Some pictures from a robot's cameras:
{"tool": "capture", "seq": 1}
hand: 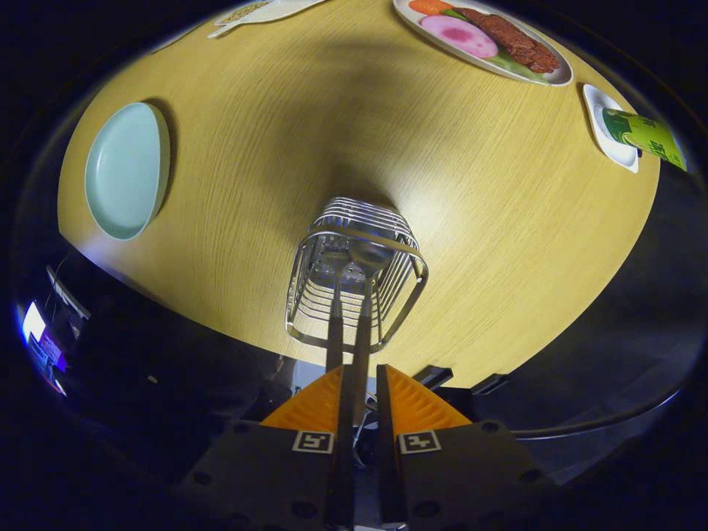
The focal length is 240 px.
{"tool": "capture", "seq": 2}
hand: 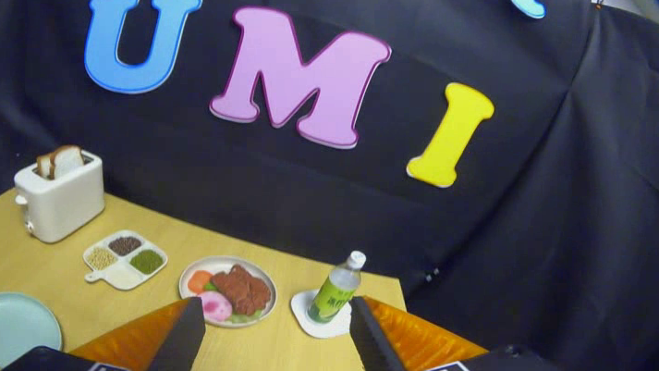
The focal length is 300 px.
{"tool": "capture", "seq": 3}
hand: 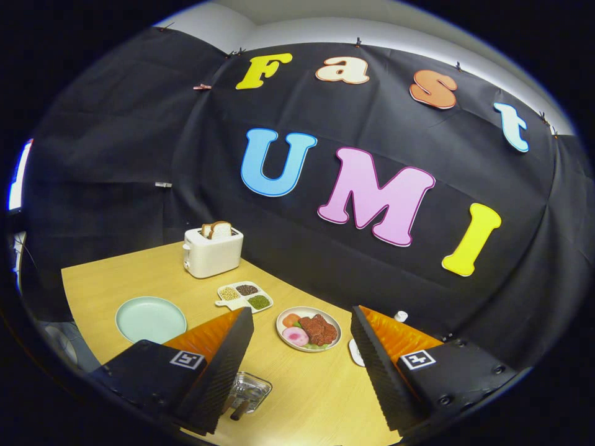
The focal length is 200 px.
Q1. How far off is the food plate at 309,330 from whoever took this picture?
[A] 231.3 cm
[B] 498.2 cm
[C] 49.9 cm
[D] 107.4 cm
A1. [C] 49.9 cm

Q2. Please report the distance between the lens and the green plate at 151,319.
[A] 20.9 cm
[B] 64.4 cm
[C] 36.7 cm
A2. [C] 36.7 cm

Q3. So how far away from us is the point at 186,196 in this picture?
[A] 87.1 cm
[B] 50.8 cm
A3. [A] 87.1 cm

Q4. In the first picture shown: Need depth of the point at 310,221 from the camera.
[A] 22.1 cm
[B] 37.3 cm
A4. [A] 22.1 cm

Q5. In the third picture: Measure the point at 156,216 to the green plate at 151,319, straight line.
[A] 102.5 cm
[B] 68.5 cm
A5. [B] 68.5 cm

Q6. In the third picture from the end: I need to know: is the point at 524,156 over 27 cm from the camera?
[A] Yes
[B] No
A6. [B] No

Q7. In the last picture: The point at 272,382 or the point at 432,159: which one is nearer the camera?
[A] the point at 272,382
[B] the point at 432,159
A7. [A] the point at 272,382

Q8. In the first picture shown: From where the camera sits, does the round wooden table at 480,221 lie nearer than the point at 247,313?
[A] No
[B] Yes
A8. [B] Yes

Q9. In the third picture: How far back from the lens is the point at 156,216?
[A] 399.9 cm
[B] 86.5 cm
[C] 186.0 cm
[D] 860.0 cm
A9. [B] 86.5 cm

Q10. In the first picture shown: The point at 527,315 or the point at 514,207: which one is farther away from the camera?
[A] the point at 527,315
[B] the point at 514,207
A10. [A] the point at 527,315

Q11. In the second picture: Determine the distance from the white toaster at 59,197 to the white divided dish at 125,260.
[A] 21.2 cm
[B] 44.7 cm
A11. [A] 21.2 cm

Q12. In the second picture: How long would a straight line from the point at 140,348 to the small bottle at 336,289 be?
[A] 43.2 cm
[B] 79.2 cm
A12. [A] 43.2 cm

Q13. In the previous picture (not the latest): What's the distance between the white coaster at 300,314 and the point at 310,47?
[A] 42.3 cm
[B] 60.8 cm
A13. [B] 60.8 cm

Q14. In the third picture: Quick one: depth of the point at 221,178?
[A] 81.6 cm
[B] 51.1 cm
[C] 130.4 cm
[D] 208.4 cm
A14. [A] 81.6 cm

